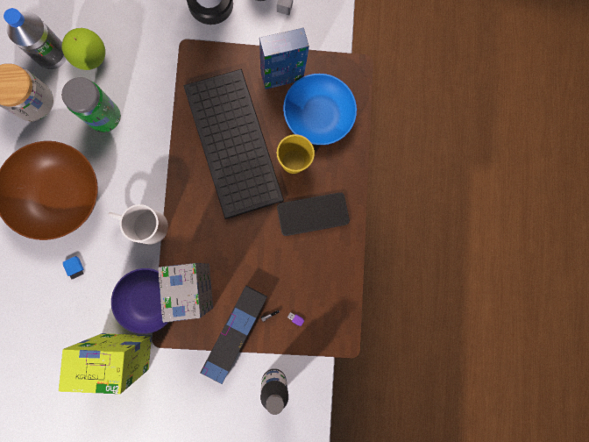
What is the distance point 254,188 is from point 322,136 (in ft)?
0.611

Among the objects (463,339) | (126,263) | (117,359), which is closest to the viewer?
(117,359)

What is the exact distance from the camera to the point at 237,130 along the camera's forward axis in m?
0.960

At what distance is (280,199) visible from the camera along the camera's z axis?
3.130ft

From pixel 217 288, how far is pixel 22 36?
0.609 metres

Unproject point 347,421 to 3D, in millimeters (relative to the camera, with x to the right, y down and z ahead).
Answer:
(190, 716, 1620)

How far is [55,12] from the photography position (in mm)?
982

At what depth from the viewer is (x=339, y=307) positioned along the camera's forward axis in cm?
95.3

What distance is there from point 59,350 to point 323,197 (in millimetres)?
622

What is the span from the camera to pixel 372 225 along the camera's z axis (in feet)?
5.558

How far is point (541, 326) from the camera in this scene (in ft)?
5.552

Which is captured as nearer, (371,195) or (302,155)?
(302,155)

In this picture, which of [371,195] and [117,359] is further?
[371,195]

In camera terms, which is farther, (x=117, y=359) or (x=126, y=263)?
(x=126, y=263)

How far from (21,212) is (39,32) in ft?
1.158

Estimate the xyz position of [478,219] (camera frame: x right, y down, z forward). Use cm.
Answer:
(69.8, -0.6, 171.9)

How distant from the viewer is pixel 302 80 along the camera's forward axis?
963mm

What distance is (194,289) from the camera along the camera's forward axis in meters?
0.765

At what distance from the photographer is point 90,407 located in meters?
0.907

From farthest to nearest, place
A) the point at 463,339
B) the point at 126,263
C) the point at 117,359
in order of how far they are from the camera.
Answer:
the point at 463,339, the point at 126,263, the point at 117,359

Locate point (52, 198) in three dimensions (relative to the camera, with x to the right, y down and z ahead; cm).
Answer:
(-50.2, -4.7, 93.9)

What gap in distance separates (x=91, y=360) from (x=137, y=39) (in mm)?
669

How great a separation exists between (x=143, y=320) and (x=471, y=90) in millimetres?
1489
